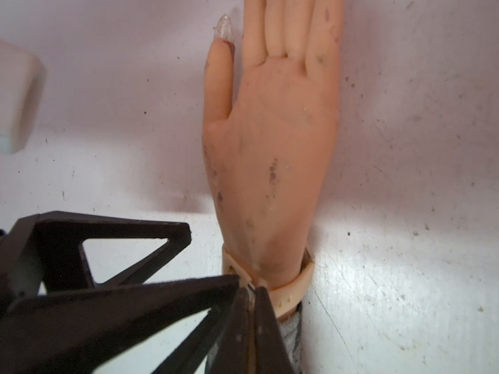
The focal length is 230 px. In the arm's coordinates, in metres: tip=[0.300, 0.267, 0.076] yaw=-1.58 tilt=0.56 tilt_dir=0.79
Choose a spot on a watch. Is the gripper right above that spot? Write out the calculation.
Watch: pixel (295, 288)
Going straight down, the gripper lands at: (278, 275)
Error right in the picture ≈ 0.006 m
Error up in the picture ≈ -0.011 m
Picture right, in the arm's axes = (cos(yaw), sin(yaw)) = (cos(-1.58), sin(-1.58)) = (-0.009, -1.000)
Picture up, in the arm's axes = (-sin(yaw), cos(yaw)) = (1.000, -0.009)
Move = error right · picture right + error up · picture up = 0.006 · (-0.009, -1.000) + (-0.011) · (1.000, -0.009) = (-0.011, -0.006) m
Target = tip + move = (0.300, 0.267) + (-0.011, -0.006) = (0.289, 0.261) m
Length of the move = √((-0.011)² + (-0.006)²) = 0.013 m
Lined up (within 0.02 m)? 0.013 < 0.02, so yes
